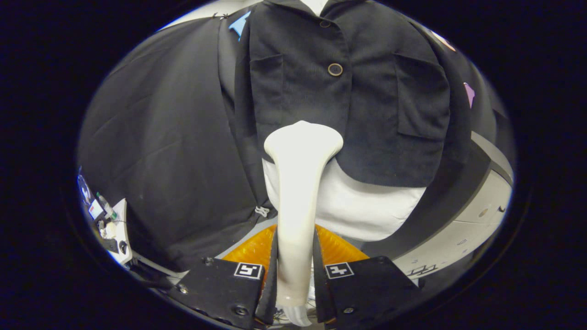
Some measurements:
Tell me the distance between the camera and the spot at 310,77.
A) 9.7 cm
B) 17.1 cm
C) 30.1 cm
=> B
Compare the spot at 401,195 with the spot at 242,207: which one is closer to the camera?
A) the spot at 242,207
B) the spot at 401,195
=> B
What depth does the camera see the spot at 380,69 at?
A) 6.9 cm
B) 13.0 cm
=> B
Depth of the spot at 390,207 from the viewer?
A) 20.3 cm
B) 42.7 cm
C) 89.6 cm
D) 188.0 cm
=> A
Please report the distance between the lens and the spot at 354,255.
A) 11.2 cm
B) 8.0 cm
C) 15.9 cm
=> B
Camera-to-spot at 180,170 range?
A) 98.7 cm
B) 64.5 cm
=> B
